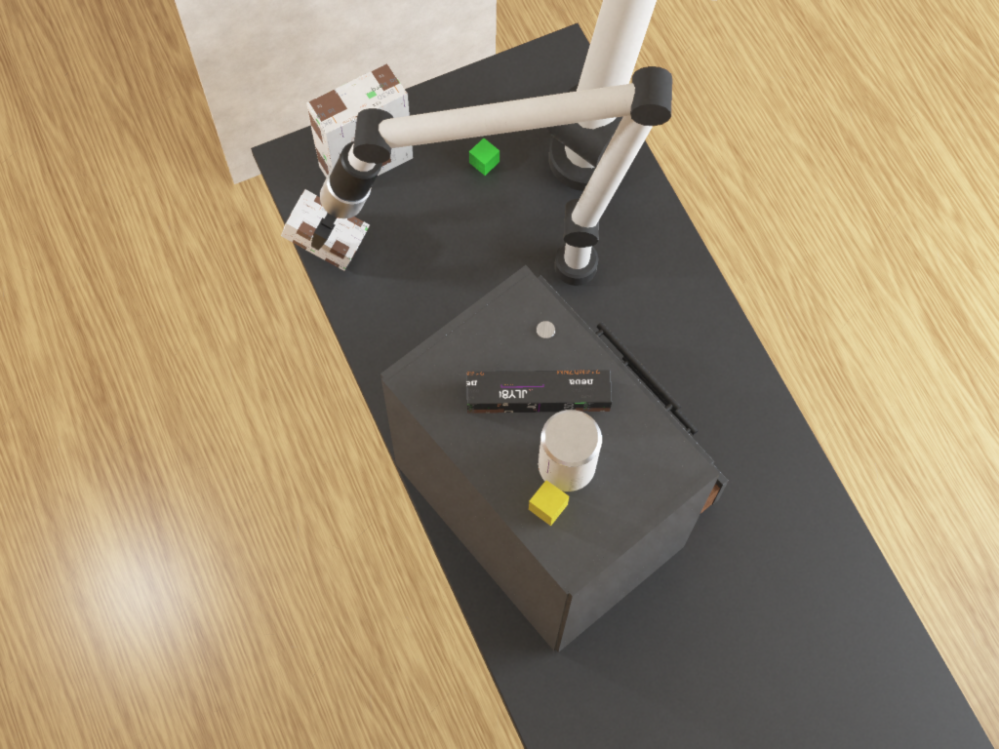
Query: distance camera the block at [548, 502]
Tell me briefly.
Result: The block at [548, 502] is at a depth of 1.82 meters.
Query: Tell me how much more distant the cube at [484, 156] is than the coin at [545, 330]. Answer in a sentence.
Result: Along the optical axis, the cube at [484, 156] lies beyond the coin at [545, 330] by 0.47 meters.
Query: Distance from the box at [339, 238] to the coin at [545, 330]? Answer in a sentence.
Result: The distance of the coin at [545, 330] from the box at [339, 238] is about 0.49 meters.
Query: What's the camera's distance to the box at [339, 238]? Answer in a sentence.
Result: From where the picture was taken, the box at [339, 238] is about 2.29 meters away.
